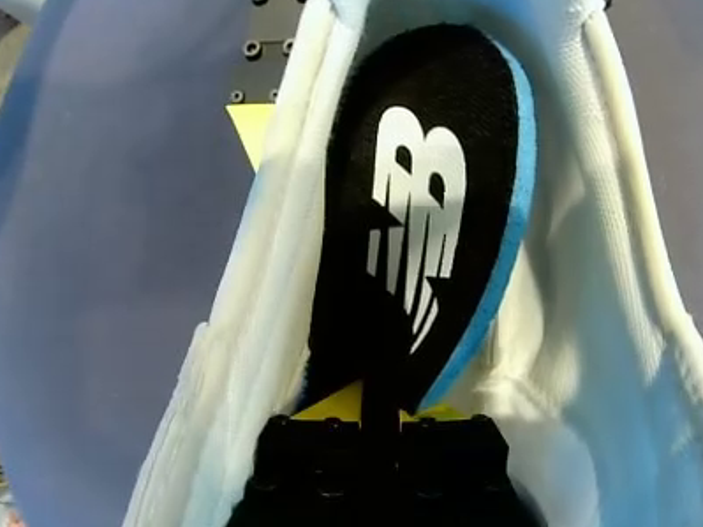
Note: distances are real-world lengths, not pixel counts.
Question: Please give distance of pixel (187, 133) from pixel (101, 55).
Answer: The segment joining pixel (187, 133) and pixel (101, 55) has a length of 108 mm.

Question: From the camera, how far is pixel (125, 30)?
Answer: Pixel (125, 30) is at a depth of 165 mm.

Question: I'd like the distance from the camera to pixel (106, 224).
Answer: Measured from the camera, pixel (106, 224) is 153 mm away.

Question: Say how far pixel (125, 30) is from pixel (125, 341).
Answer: A straight line from pixel (125, 30) to pixel (125, 341) would be 182 mm long.

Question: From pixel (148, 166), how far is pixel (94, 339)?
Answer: The actual distance between pixel (148, 166) and pixel (94, 339) is close to 89 mm.

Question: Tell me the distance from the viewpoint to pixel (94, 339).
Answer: The depth of pixel (94, 339) is 150 mm.

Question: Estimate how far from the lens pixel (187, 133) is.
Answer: In this image, the depth of pixel (187, 133) is roughly 152 mm.

